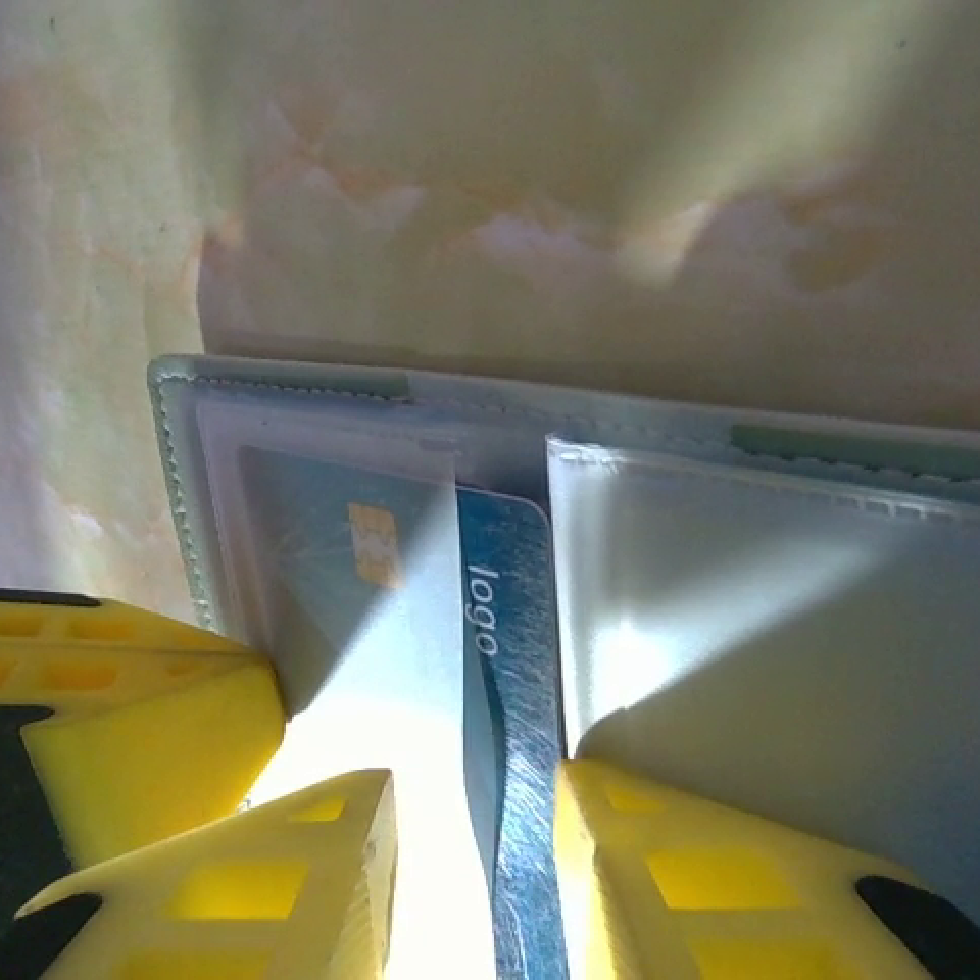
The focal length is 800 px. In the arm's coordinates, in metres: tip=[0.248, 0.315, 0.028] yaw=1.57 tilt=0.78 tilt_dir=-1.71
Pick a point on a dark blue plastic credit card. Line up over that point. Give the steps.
Dark blue plastic credit card: at (507, 674)
Spot straight below the gripper: (490, 791)
Error right in the picture ≈ 0.001 m
Error up in the picture ≈ 0.016 m
Picture right, in the arm's axes = (cos(yaw), sin(yaw)) = (cos(1.57), sin(1.57)) = (0.001, 1.000)
Picture up, in the arm's axes = (-sin(yaw), cos(yaw)) = (-1.000, 0.001)
Move = error right × picture right + error up × picture up = 0.001 × (0.001, 1.000) + 0.016 × (-1.000, 0.001) = (-0.016, 0.001) m
Target = tip + move = (0.248, 0.315) + (-0.016, 0.001) = (0.232, 0.316) m
Distance to move = √((-0.016)² + 0.001²) = 0.016 m
Already lined up (within 0.02 m)? 0.016 < 0.02, so yes
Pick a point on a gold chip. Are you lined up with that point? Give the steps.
Gold chip: at (374, 548)
Spot straight below the gripper: (490, 791)
Error right in the picture ≈ -0.020 m
Error up in the picture ≈ 0.026 m
Picture right, in the arm's axes = (cos(yaw), sin(yaw)) = (cos(1.57), sin(1.57)) = (0.001, 1.000)
Picture up, in the arm's axes = (-sin(yaw), cos(yaw)) = (-1.000, 0.001)
Move = error right × picture right + error up × picture up = -0.020 × (0.001, 1.000) + 0.026 × (-1.000, 0.001) = (-0.026, -0.020) m
Target = tip + move = (0.248, 0.315) + (-0.026, -0.020) = (0.222, 0.295) m
Distance to move = √((-0.026)² + (-0.020)²) = 0.033 m
Lined up (within 0.02 m)? 0.033 ≥ 0.02, so no
